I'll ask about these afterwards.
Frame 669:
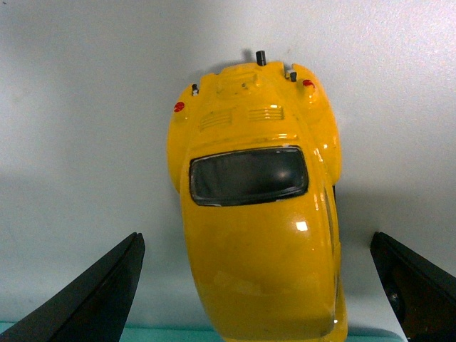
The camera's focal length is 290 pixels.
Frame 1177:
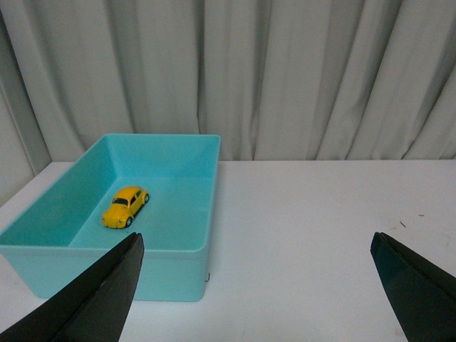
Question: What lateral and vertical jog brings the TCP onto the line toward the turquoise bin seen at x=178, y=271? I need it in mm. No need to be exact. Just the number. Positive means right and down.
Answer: (-64, 182)

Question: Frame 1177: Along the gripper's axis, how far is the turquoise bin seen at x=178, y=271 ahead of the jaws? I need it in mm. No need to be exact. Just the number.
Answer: 143

